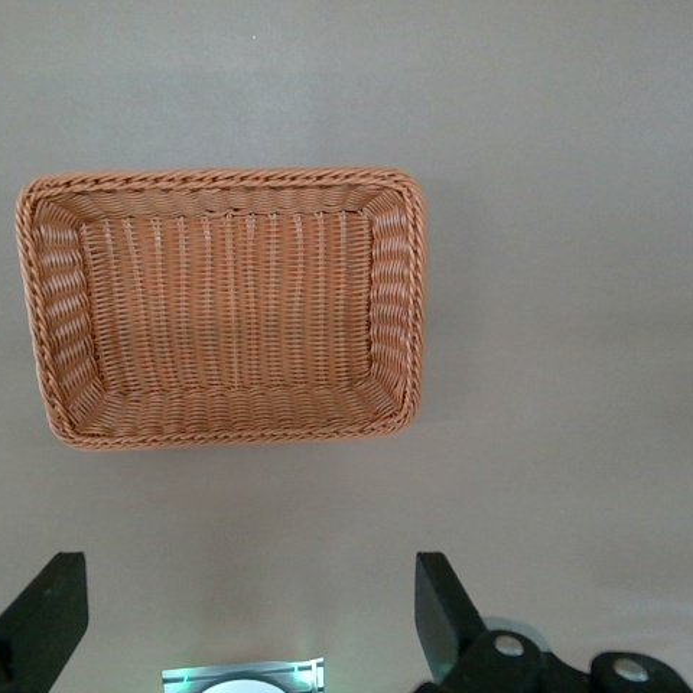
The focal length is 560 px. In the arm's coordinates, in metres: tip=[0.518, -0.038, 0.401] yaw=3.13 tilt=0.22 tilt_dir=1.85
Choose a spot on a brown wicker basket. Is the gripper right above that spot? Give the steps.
Brown wicker basket: at (214, 306)
Where the gripper would land: (250, 298)
Error right in the picture ≈ -0.035 m
Error up in the picture ≈ -0.007 m
Picture right, in the arm's axes = (cos(yaw), sin(yaw)) = (cos(3.13), sin(3.13)) = (-1.000, 0.012)
Picture up, in the arm's axes = (-sin(yaw), cos(yaw)) = (-0.012, -1.000)
Move = error right × picture right + error up × picture up = -0.035 × (-1.000, 0.012) + (-0.007) × (-0.012, -1.000) = (0.035, 0.007) m
New position = tip + move = (0.518, -0.038) + (0.035, 0.007) = (0.553, -0.031) m
Length of the move = √(0.035² + 0.007²) = 0.036 m
Lined up (within 0.02 m)? 0.036 ≥ 0.02, so no
